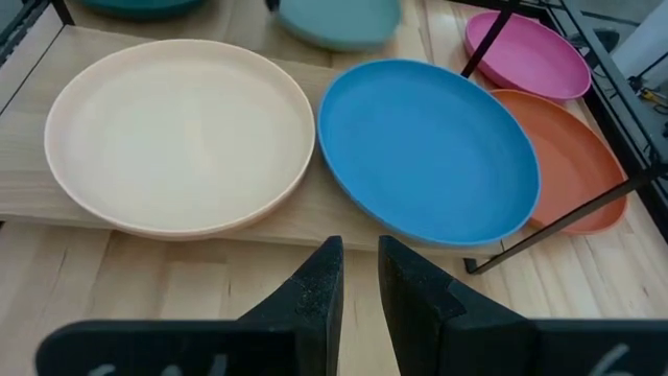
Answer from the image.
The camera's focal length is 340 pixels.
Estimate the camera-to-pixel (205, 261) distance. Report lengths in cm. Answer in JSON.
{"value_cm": 27.2}

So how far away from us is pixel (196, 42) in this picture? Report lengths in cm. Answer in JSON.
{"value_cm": 29.8}

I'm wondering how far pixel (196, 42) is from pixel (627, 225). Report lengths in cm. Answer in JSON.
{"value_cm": 50.1}

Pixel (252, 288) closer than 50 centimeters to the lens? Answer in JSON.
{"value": true}

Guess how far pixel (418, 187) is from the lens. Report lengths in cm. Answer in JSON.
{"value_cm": 28.5}

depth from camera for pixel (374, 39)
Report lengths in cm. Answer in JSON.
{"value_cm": 45.7}

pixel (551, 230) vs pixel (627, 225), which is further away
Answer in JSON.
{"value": "pixel (627, 225)"}

